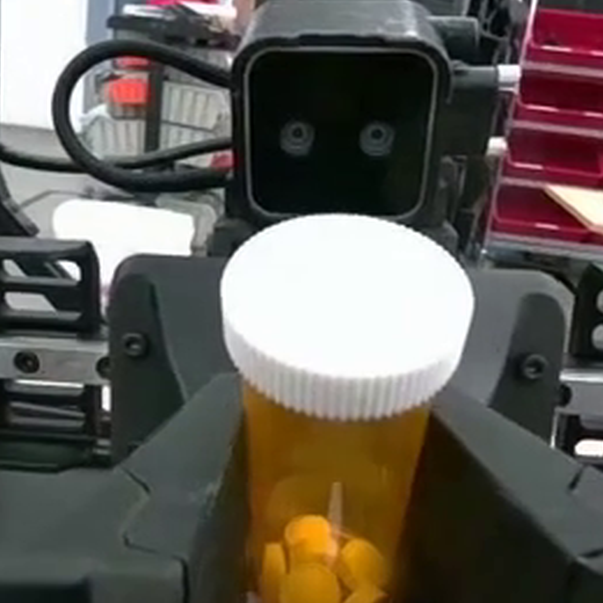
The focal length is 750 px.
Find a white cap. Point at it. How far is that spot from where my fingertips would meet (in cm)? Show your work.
Where the fingertips would meet: pixel (320, 399), depth ≈ 10.9 cm
White cap: pixel (349, 300), depth ≈ 8.1 cm
Ahead = object depth − fingertip depth = 8.1 − 10.9 = -2.8 cm
Right of the fingertips ≈ 0.0 cm
Down from the fingertips ≈ -1.5 cm
Total distance = √(ahead² + right² + down²) = √((-2.8)² + 0.0² + (-1.5)²) = 3.2 cm
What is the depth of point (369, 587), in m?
0.099
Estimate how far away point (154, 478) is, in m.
0.071
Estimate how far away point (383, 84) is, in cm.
17.0
